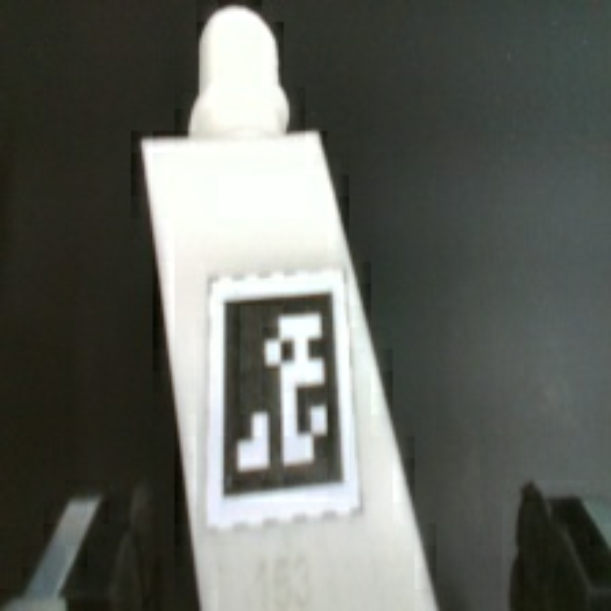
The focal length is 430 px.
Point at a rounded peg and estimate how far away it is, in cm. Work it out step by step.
Location: (241, 69)
Edge pixels: (200, 72), (276, 72)
Size in pixels = 276 − 200 = 76 px
True size ≈ 1.9 cm
Depth = focal length × true size / size in pixels = 430 × 1.9 / 76 = 10.8 cm
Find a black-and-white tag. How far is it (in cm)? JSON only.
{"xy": [287, 396], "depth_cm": 7.5}
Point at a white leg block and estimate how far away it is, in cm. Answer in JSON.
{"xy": [287, 301], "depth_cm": 8.0}
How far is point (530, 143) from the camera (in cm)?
13.8
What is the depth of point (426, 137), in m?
0.136
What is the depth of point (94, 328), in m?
0.115
